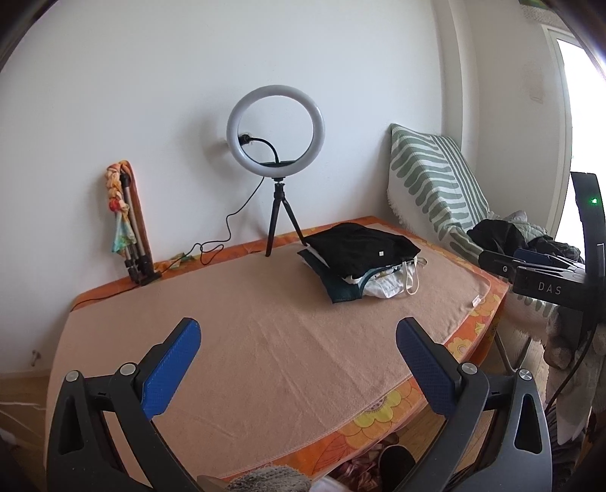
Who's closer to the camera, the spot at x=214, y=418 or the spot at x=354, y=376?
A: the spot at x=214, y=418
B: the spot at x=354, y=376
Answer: A
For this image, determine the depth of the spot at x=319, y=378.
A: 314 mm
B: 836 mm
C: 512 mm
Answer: A
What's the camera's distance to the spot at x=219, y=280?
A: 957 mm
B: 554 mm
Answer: B
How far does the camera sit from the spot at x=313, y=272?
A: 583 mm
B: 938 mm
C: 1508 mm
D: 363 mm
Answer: A
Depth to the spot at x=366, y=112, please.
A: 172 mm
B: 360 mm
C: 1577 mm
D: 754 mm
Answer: D
